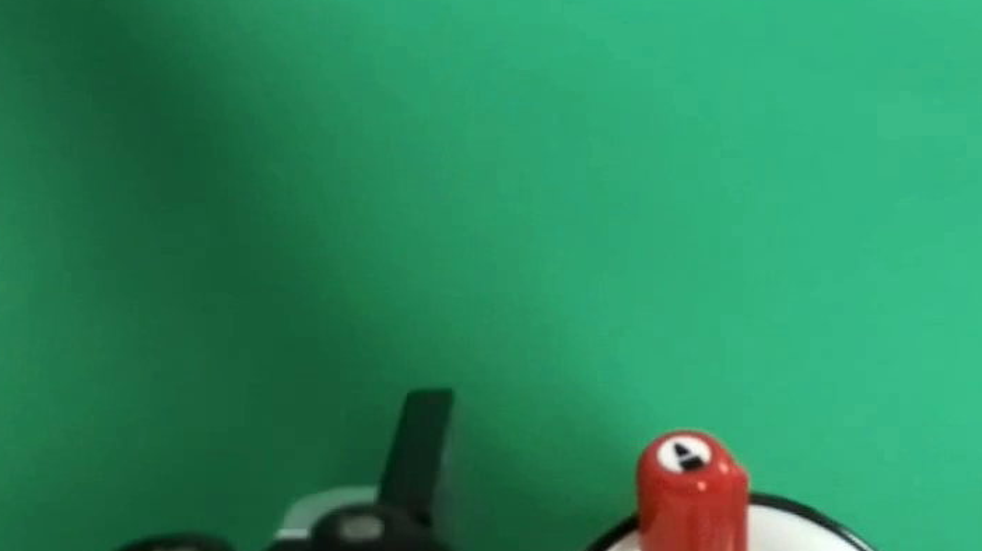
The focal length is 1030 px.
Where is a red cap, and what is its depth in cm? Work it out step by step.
Position in the image: (687, 476)
Edges: (639, 533), (746, 533)
Apparent span = 746 - 639 = 107 px
Real span ≈ 1.8 cm
Depth = focal length * real span / apparent span = 1030 * 1.8 / 107 = 17.3 cm
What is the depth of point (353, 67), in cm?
29.7
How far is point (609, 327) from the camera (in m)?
0.297
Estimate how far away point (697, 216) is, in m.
0.320
